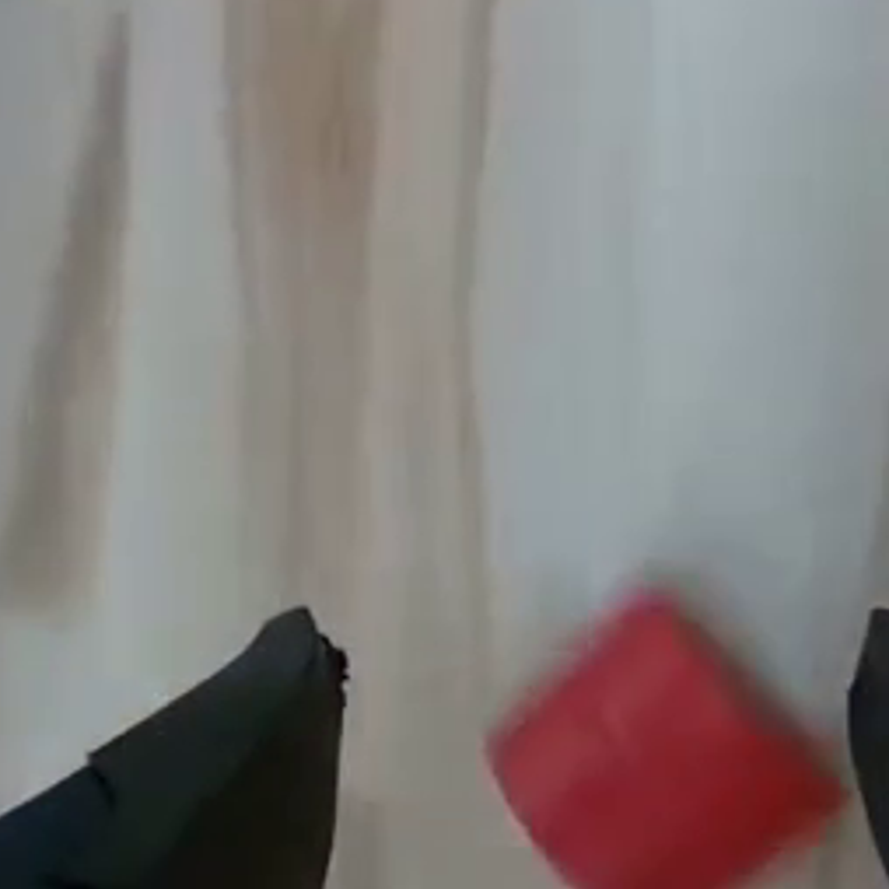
### Check whether the small red cube block at (659, 768) measures more than 6.2 centimetres from side to side.
1) Yes 2) No
2

### i need the depth for the small red cube block at (659, 768)
1) 4.2 centimetres 2) 11.8 centimetres 3) 7.0 centimetres
2

